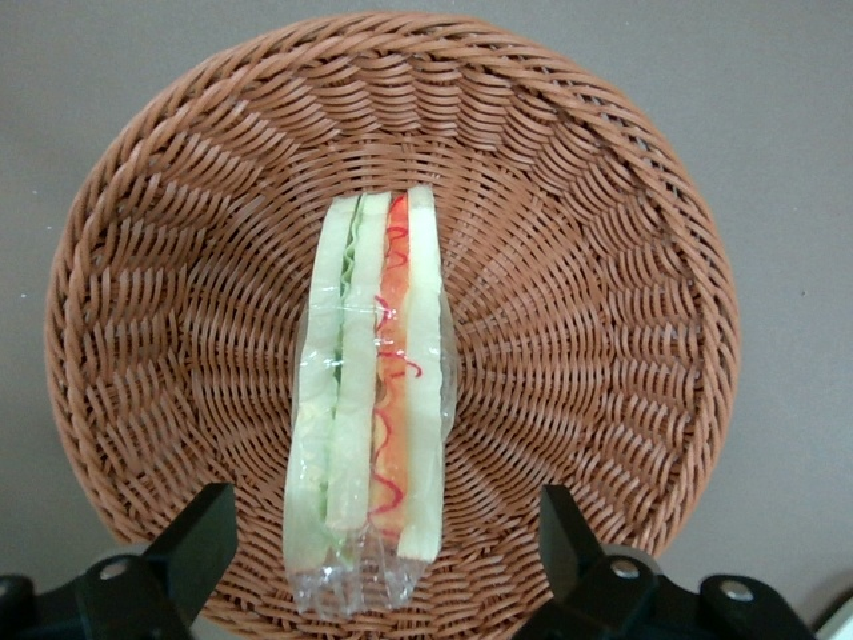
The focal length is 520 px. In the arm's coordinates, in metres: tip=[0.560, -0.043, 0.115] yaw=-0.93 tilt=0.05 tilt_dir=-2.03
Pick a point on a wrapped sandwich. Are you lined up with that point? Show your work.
Wrapped sandwich: pixel (373, 400)
Going straight down, the gripper lands at: (391, 492)
Error right in the picture ≈ -0.006 m
Error up in the picture ≈ 0.027 m
Picture right, in the arm's axes = (cos(yaw), sin(yaw)) = (cos(-0.93), sin(-0.93)) = (0.598, -0.802)
Picture up, in the arm's axes = (-sin(yaw), cos(yaw)) = (0.802, 0.598)
Move = error right × picture right + error up × picture up = -0.006 × (0.598, -0.802) + 0.027 × (0.802, 0.598) = (0.018, 0.021) m
New position = tip + move = (0.560, -0.043) + (0.018, 0.021) = (0.578, -0.022) m
Distance to move = √(0.018² + 0.021²) = 0.028 m
Lined up (within 0.02 m)? 0.028 ≥ 0.02, so no
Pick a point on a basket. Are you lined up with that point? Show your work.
Basket: pixel (600, 267)
Going straight down, the gripper lands at: (391, 492)
Error right in the picture ≈ 0.099 m
Error up in the picture ≈ 0.061 m
Picture right, in the arm's axes = (cos(yaw), sin(yaw)) = (cos(-0.93), sin(-0.93)) = (0.598, -0.802)
Picture up, in the arm's axes = (-sin(yaw), cos(yaw)) = (0.802, 0.598)
Move = error right × picture right + error up × picture up = 0.099 × (0.598, -0.802) + 0.061 × (0.802, 0.598) = (0.108, -0.043) m
New position = tip + move = (0.560, -0.043) + (0.108, -0.043) = (0.668, -0.086) m
Distance to move = √(0.108² + (-0.043)²) = 0.116 m
Lined up (within 0.02 m)? 0.116 ≥ 0.02, so no
